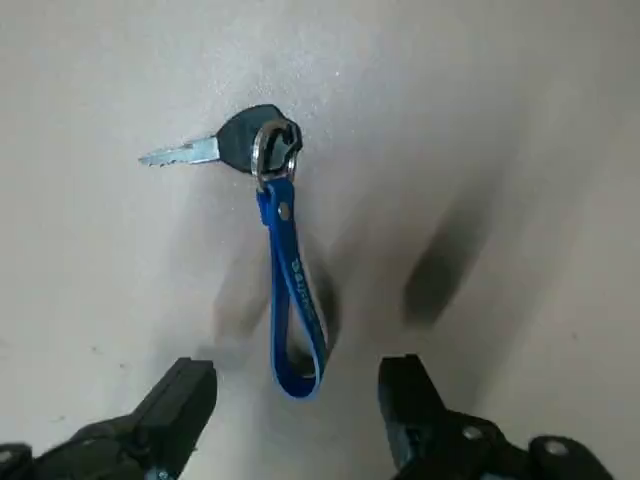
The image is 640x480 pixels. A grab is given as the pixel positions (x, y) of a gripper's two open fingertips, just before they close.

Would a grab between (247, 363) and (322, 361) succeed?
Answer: No

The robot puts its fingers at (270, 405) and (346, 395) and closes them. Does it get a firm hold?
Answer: No

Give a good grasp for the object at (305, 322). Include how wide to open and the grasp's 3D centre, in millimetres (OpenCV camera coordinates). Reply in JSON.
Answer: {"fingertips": [[245, 264], [327, 253]], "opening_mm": 36, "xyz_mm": [-16, 6, 168]}

